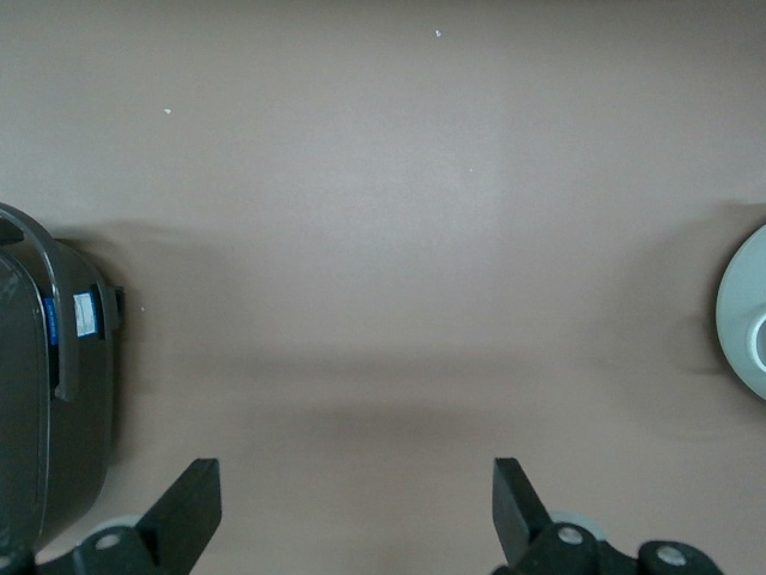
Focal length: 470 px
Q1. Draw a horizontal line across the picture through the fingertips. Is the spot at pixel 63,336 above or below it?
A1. Above

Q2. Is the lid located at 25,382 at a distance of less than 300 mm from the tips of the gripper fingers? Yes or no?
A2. No

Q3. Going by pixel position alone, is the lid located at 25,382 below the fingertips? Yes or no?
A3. No

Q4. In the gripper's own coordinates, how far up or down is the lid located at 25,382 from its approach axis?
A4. Down by 45 mm

